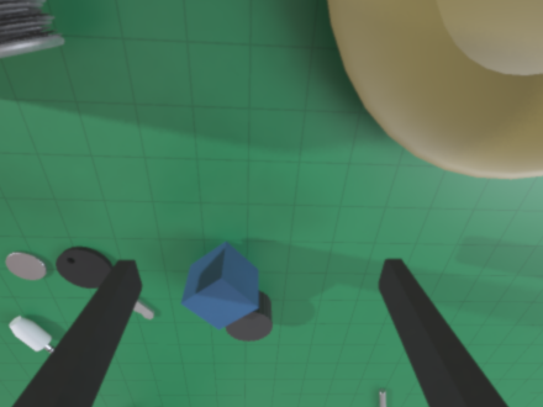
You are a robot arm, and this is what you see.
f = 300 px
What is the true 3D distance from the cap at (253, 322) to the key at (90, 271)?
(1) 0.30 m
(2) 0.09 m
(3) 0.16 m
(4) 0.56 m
(2)
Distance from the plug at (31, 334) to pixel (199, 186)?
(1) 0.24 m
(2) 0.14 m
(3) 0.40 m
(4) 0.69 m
(2)
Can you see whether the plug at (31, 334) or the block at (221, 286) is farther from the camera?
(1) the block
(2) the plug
(2)
